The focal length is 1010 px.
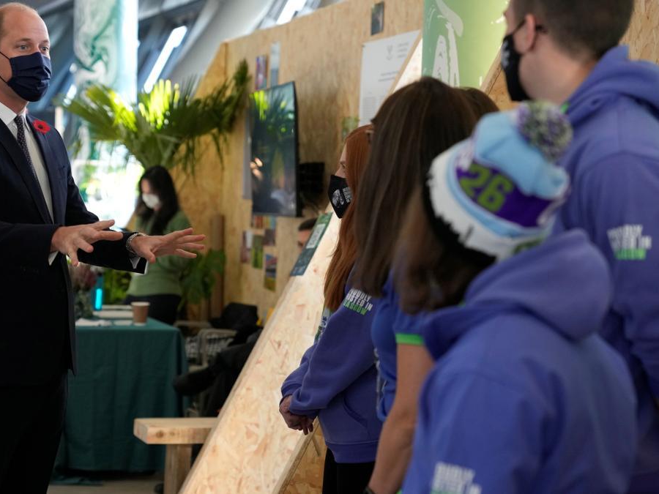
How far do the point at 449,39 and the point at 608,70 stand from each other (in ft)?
6.10

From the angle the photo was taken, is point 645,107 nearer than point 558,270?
No

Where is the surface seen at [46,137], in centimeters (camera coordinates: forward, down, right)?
(266, -29, -75)

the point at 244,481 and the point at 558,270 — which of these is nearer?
the point at 558,270

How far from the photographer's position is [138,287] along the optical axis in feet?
22.3

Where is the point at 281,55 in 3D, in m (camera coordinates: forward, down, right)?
(7.32, -1.38, -0.35)

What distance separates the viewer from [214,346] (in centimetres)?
638

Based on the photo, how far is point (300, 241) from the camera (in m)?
5.95

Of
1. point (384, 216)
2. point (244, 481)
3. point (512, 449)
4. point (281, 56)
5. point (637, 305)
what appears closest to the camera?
point (512, 449)

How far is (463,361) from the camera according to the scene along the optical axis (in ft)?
3.58

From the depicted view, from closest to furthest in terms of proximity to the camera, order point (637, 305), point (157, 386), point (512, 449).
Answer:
1. point (512, 449)
2. point (637, 305)
3. point (157, 386)

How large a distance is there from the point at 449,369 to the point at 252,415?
2639 mm

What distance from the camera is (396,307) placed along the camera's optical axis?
160 centimetres

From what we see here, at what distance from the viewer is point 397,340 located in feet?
5.01

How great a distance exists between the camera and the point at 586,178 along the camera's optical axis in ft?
4.54

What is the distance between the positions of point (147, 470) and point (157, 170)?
7.78 ft

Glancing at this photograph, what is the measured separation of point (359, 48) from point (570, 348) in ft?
16.8

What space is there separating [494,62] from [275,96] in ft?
14.3

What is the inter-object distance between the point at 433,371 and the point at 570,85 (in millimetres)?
536

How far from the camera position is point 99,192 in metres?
8.33

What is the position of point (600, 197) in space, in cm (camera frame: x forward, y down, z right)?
(137, -7, 36)

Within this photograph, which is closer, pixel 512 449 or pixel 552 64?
pixel 512 449

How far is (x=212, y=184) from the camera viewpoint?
8621mm
